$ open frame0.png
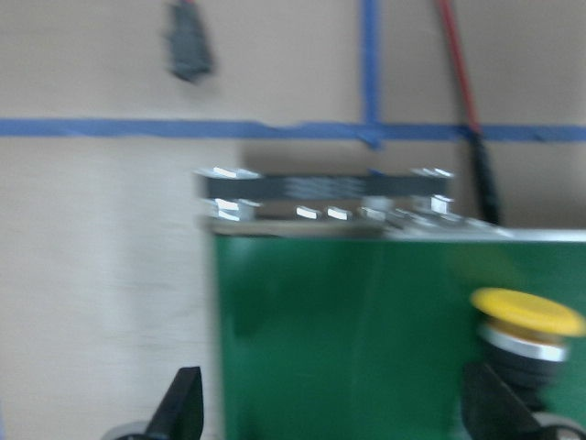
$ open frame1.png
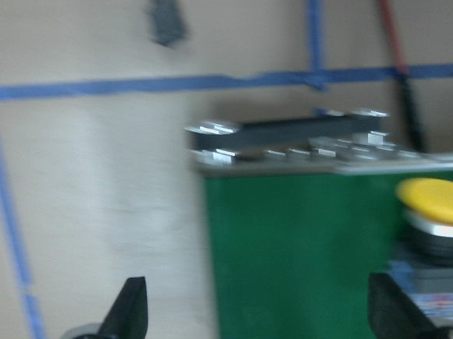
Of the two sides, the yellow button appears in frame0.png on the right.
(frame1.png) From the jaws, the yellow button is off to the right as seen in the photo.
